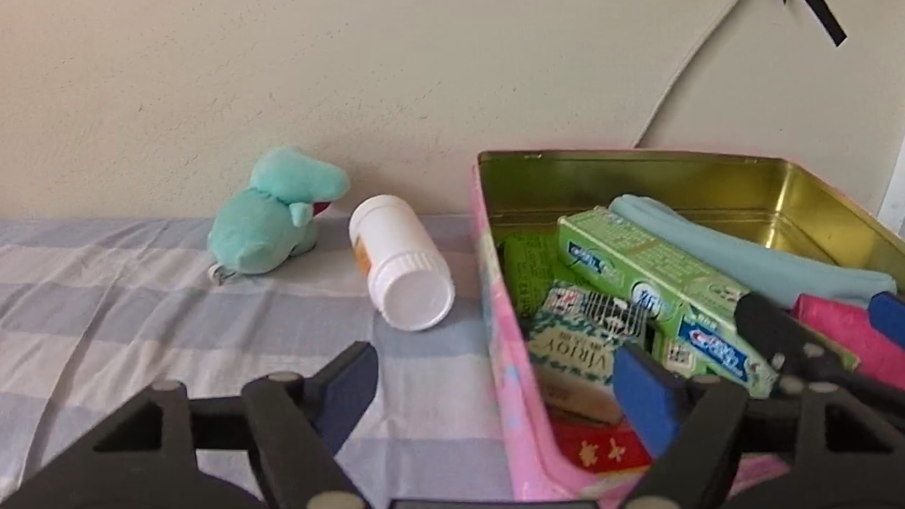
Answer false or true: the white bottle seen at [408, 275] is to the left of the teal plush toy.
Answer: false
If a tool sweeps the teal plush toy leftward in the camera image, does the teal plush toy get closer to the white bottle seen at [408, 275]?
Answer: no
